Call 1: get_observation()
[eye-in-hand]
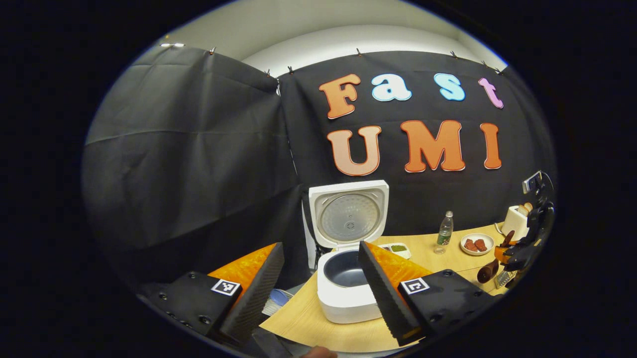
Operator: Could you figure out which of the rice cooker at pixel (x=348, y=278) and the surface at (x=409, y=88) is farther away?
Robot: The surface at (x=409, y=88), it's more distant.
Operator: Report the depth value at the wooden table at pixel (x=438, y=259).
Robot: It's roughly 16.9 inches from the lens.
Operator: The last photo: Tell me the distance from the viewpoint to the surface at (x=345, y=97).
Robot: The depth is 34.4 inches.
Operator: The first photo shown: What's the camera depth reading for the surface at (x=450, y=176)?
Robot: Estimated at 24.3 inches.
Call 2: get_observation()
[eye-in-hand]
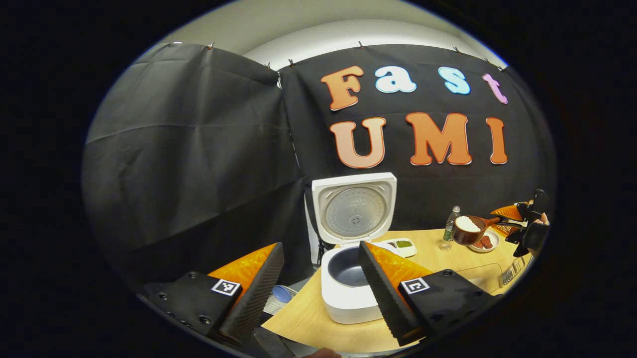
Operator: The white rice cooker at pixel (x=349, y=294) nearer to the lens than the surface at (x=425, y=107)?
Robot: yes
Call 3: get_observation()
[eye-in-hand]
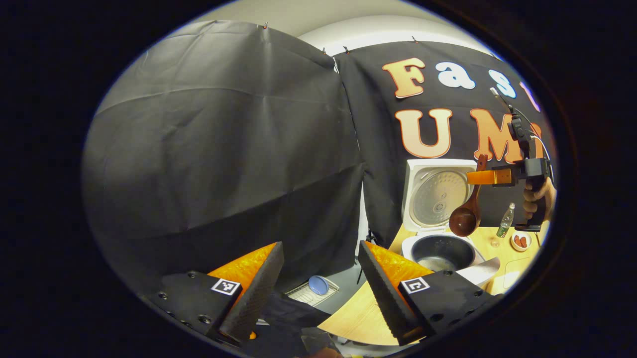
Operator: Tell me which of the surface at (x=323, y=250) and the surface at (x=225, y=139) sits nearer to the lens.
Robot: The surface at (x=225, y=139) is closer.
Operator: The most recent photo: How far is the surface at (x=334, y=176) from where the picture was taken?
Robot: The depth is 31.8 inches.
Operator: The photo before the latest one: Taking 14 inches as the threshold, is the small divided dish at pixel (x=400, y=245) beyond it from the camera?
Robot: yes
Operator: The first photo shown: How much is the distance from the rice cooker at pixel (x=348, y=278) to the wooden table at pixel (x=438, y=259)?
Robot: I'd say 15.1 inches.
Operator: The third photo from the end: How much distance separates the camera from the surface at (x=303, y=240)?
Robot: Somewhere near 48.5 inches.
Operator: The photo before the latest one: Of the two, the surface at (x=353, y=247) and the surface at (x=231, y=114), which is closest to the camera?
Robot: The surface at (x=353, y=247) is closest.
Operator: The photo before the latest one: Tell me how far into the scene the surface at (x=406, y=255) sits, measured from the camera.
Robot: Around 20.0 inches.
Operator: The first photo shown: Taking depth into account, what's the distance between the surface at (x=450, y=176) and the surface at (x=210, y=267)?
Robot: It comes to 47.8 inches.
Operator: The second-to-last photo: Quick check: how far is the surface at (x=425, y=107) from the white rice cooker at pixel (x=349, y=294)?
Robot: The distance is about 36.4 inches.
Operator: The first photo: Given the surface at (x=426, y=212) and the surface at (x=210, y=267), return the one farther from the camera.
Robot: The surface at (x=426, y=212) is farther.
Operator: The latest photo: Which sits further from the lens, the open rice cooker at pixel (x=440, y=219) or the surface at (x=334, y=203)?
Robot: My answer is the surface at (x=334, y=203).
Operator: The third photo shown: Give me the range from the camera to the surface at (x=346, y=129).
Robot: Estimated at 36.8 inches.
